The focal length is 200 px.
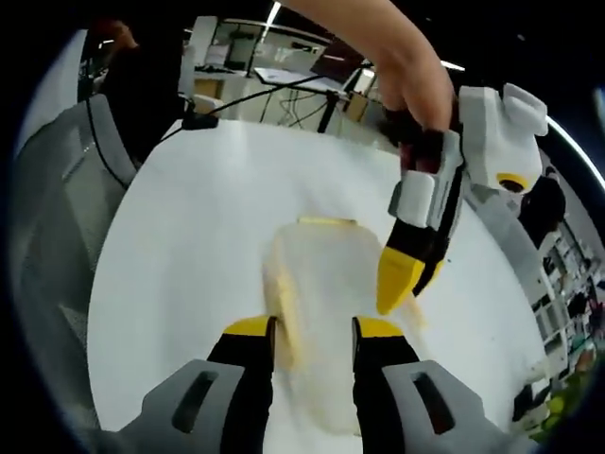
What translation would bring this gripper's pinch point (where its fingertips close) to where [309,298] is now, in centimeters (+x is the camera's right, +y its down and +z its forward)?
(-1.1, 1.7, 7.8)

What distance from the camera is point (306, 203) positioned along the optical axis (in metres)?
0.313

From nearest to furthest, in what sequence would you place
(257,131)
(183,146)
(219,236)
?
(219,236) → (183,146) → (257,131)

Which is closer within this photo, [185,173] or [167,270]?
[167,270]

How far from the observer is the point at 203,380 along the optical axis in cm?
4.6

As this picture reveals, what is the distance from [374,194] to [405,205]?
31.8cm

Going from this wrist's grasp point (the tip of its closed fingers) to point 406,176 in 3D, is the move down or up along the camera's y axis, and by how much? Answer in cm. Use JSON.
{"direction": "up", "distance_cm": 8.9}

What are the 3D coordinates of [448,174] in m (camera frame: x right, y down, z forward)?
(0.086, -0.035, 0.100)

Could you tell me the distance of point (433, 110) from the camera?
0.307 feet

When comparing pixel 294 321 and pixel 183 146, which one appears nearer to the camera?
pixel 294 321

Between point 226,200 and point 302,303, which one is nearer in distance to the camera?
point 302,303

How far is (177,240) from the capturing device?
0.196 metres

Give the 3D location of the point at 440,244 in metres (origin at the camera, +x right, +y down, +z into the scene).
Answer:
(0.112, 0.012, 0.146)

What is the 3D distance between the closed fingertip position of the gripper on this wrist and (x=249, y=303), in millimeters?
90

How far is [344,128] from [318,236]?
3.867 m

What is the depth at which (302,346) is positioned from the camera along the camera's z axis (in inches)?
6.58

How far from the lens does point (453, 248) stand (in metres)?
0.388

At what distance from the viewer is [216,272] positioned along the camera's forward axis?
0.623 feet

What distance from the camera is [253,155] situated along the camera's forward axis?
371 mm

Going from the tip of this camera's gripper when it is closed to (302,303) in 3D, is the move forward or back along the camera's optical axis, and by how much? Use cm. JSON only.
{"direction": "forward", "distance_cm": 7.2}

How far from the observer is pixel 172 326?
0.136 m

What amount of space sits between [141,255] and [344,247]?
26.1cm

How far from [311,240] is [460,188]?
0.617 ft

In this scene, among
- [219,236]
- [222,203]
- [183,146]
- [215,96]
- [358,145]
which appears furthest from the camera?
[215,96]

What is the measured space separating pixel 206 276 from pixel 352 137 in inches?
140.87

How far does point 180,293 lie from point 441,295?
368mm

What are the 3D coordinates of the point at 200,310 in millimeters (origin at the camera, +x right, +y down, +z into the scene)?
(-102, 76, 158)
